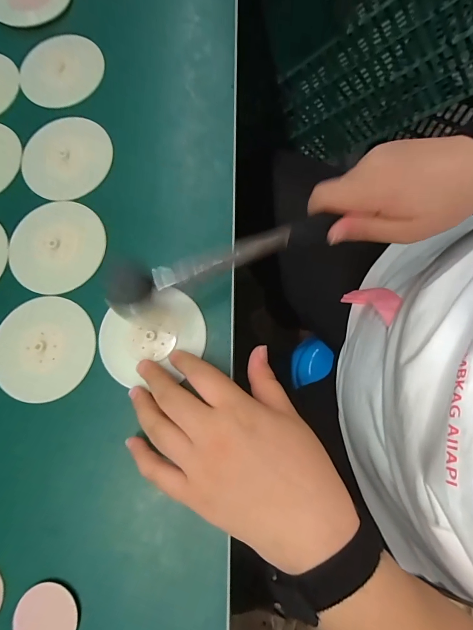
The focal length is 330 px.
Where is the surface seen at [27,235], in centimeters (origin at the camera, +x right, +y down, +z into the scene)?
(-18.6, -7.1, 29.8)

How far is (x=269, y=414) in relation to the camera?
21.9 centimetres

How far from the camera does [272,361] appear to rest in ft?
2.443

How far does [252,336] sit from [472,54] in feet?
2.017

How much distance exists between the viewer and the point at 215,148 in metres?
0.312

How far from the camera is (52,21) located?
35.5 cm

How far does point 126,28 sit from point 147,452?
40.7 centimetres

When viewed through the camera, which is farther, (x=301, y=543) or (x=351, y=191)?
(x=351, y=191)

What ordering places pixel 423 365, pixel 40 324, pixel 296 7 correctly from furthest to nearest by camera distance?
pixel 296 7 → pixel 40 324 → pixel 423 365

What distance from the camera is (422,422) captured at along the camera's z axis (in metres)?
0.242

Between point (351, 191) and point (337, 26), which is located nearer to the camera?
point (351, 191)

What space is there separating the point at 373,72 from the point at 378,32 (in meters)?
0.061

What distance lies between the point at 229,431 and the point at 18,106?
0.378 meters

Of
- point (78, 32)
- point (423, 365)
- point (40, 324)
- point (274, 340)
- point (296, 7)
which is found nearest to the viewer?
point (423, 365)

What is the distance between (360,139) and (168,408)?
0.741 metres

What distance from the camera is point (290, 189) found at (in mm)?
527

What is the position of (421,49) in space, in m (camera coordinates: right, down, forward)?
(0.292, -0.419, 0.529)

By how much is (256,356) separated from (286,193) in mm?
354

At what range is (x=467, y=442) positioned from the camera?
0.627ft

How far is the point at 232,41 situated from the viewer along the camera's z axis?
0.335 m

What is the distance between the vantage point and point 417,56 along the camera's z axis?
0.537m

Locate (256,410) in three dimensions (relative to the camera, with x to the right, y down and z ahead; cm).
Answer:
(1.3, 6.2, 21.7)

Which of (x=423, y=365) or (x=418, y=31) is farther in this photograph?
(x=418, y=31)
